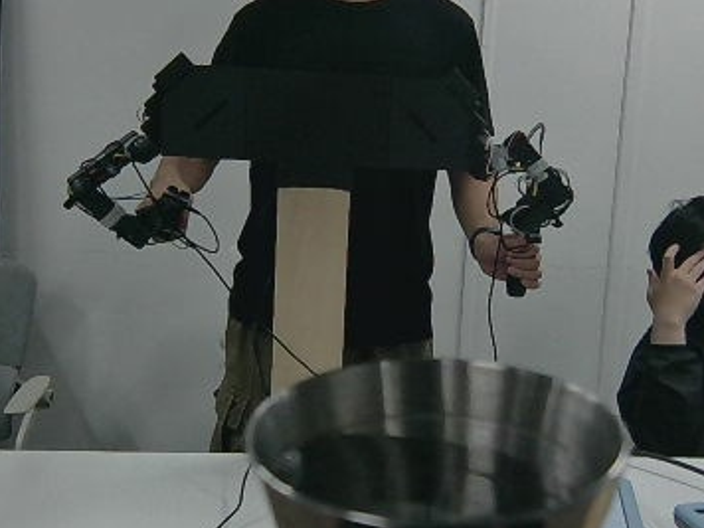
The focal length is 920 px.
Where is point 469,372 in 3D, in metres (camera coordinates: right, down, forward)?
(0.027, 0.025, 0.213)

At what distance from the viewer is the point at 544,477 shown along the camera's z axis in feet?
0.66

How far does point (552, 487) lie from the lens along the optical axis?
19.9 centimetres

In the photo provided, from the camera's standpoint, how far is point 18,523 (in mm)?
1015

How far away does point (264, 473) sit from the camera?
0.19 m

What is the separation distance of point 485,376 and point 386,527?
0.05 m

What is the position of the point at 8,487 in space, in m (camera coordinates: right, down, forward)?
(-0.407, 0.265, 1.097)

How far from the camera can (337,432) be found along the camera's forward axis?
0.21 meters

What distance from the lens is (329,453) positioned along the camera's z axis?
0.21m

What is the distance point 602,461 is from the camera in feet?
0.61

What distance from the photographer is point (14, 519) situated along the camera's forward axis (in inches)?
40.15

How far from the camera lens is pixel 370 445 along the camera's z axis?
8.38 inches

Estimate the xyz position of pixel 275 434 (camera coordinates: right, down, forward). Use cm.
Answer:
(-1.7, 3.7, 20.1)
